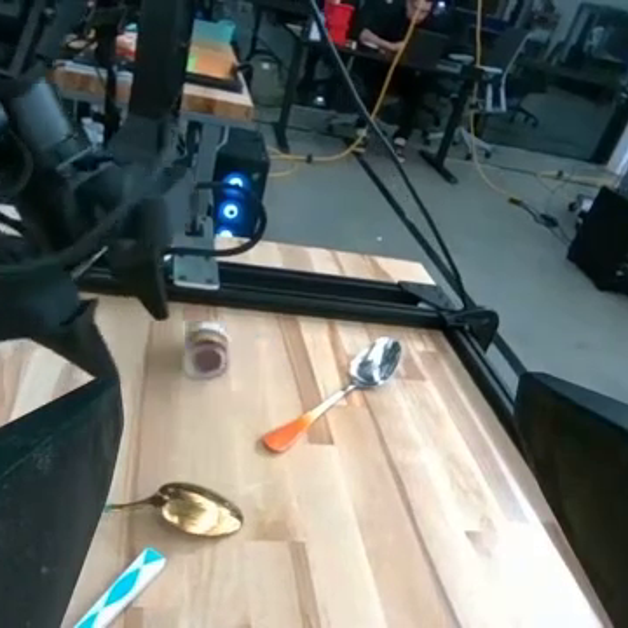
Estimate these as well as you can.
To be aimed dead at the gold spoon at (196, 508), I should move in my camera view down.
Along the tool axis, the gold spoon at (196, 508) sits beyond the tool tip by two hundred twenty-five millimetres.
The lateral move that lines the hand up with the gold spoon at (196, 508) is sixty-nine millimetres to the left.
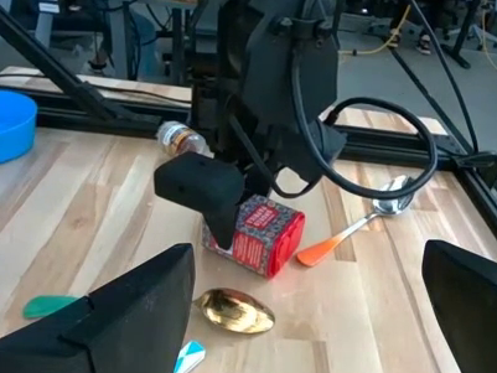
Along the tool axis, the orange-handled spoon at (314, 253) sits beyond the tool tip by two hundred seventy-five millimetres.
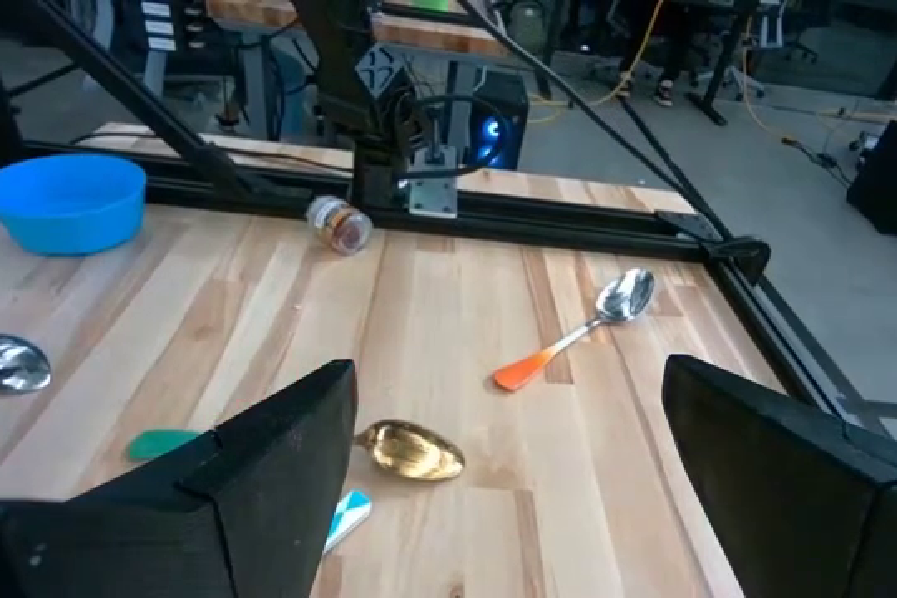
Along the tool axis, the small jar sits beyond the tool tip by three hundred ninety-nine millimetres.
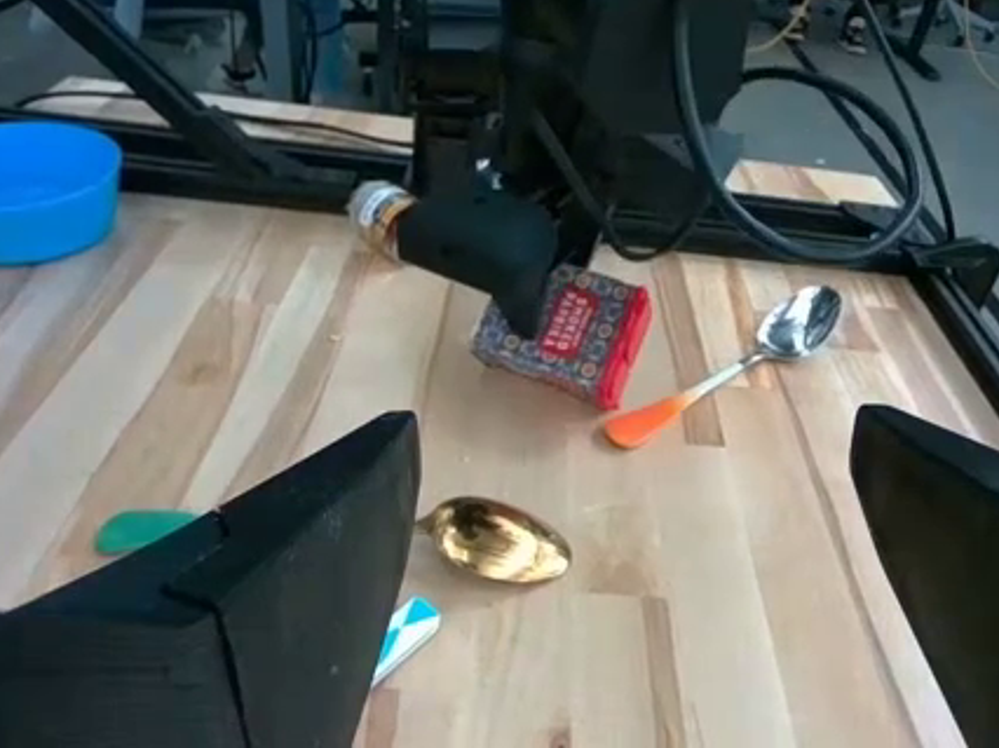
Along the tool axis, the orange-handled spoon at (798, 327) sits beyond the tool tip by three hundred fifty-seven millimetres.
